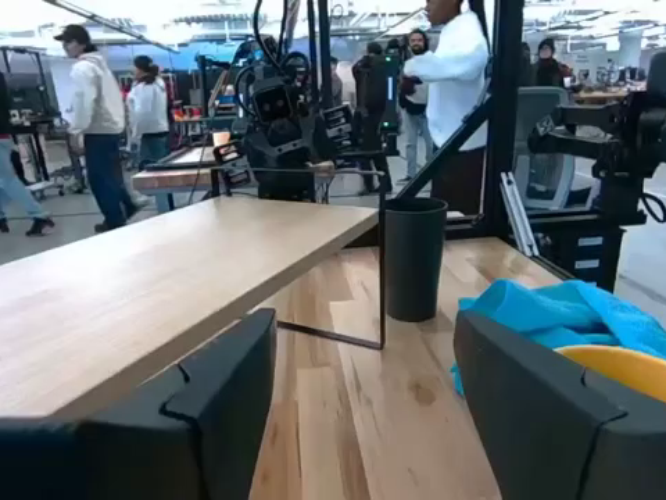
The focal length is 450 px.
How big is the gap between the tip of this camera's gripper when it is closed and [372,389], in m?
0.297

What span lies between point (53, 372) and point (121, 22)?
4.957m

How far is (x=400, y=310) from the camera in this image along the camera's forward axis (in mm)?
500

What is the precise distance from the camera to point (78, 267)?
28.9cm

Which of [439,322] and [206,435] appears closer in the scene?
[206,435]

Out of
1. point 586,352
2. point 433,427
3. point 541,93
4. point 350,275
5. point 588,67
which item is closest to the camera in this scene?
point 586,352

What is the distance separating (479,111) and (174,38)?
4352mm

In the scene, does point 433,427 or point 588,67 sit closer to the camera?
point 433,427

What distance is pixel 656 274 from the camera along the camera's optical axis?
2.489 metres

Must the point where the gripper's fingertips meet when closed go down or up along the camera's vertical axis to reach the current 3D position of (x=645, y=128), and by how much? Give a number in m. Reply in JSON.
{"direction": "up", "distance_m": 0.212}

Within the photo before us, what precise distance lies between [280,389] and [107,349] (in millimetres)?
221

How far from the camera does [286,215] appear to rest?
1.319 ft

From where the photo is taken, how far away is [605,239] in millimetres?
782

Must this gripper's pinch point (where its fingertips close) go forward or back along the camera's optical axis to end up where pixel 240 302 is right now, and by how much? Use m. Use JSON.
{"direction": "forward", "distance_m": 0.136}

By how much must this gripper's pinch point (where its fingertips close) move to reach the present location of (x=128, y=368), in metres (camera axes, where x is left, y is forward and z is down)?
(0.095, 0.076, 0.029)

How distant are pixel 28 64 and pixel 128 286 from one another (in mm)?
5395

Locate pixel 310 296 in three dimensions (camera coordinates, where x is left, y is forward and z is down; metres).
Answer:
(0.030, 0.578, 0.060)

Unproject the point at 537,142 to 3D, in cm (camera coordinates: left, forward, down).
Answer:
(-38.3, 84.0, -20.1)

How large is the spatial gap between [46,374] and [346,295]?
42.5cm

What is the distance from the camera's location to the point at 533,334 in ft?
1.282

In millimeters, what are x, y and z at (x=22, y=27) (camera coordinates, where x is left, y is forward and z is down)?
(2939, 4228, -2110)

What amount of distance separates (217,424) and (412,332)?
1.417ft

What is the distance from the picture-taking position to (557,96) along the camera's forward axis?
2.194 m

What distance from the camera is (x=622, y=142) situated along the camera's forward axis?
757 mm

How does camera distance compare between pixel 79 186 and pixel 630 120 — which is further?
pixel 79 186

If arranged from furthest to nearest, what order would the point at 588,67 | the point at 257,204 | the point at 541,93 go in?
the point at 588,67
the point at 541,93
the point at 257,204

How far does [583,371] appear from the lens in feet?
0.242
